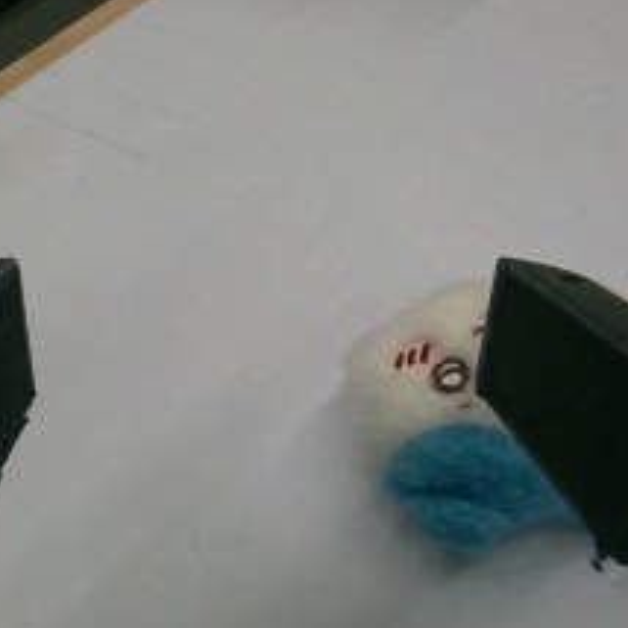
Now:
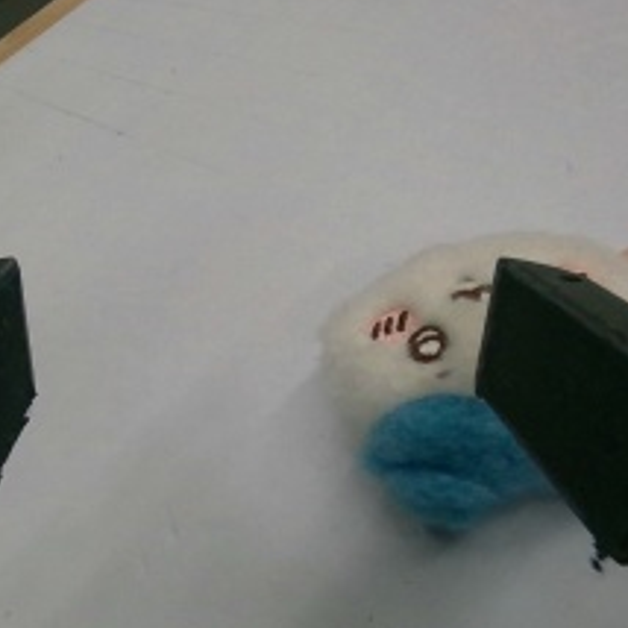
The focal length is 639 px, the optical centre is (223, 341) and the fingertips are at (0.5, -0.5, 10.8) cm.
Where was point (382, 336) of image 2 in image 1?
[406, 366]
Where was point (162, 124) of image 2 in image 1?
[184, 150]
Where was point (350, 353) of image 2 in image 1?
[374, 382]
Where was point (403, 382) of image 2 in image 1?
[425, 412]
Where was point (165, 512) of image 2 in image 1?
[179, 526]
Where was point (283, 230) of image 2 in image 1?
[303, 259]
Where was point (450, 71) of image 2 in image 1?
[465, 114]
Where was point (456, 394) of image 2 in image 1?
[477, 424]
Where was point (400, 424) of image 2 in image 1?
[422, 451]
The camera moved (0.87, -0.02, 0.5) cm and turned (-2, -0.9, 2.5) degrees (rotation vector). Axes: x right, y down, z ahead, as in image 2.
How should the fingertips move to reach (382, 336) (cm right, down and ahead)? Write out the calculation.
In image 1: (406, 366)
Lens distortion: small
Corrected for the turn = (406, 366) rotated by (2, 0.9, -2.5) degrees = (417, 335)
Shift in x = 417 − 382 = 35 px
Pixels from centre = 417 − 223 = 194 px
Depth = (focal length × move right − pixels from centre × move ahead) / shift = (639 × 0.87 − 194 × 0.5) / 35 = (555.93 − 97) / 35 = 458.93 / 35 = 13.1 cm
Right of the camera = (x − centre x) × depth / focal length = (382 − 223) × 13.1 / 639 = 3.3 cm
Down from the camera = (y − centre y) × depth / focal length = (336 − 341) × 13.1 / 639 = -0.1 cm
Offset = (right, down, depth) − fingertips = (3.3, -0.1, 13.1) − (0.5, -0.5, 10.8) = (2.8, 0.4, 2.3) cm
If I closed now, would that point be between the fingertips? no
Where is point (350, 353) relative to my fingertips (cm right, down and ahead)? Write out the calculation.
In image 1: (374, 382)
Lens distortion: small
Corrected for the turn = (374, 382) rotated by (2, 0.9, -2.5) degrees = (386, 353)
Shift in x = 386 − 350 = 36 px
Pixels from centre = 386 − 223 = 163 px
Depth = (focal length × move right − pixels from centre × move ahead) / shift = (639 × 0.87 − 163 × 0.5) / 36 = (555.93 − 81.5) / 36 = 474.43 / 36 = 13.2 cm
Right of the camera = (x − centre x) × depth / focal length = (350 − 223) × 13.2 / 639 = 2.6 cm
Down from the camera = (y − centre y) × depth / focal length = (353 − 341) × 13.2 / 639 = 0.2 cm
Offset = (right, down, depth) − fingertips = (2.6, 0.2, 13.2) − (0.5, -0.5, 10.8) = (2.1, 0.7, 2.4) cm
If I closed now, would that point be between the fingertips? no
